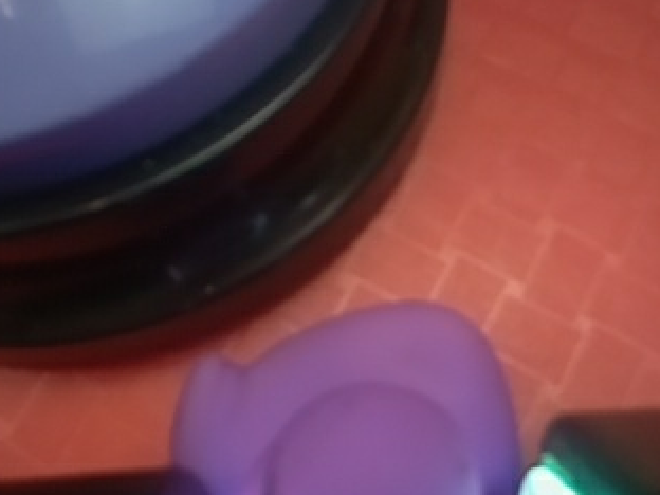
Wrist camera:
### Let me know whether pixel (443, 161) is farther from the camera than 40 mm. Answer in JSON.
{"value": true}

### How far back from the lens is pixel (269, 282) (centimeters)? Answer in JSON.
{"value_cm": 7.1}

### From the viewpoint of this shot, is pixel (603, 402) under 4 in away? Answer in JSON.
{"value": true}

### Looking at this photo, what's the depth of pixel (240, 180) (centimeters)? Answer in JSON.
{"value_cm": 6.2}

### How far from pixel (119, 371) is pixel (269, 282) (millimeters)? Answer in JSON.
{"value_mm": 20}

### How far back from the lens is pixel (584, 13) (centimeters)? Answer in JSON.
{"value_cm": 8.8}

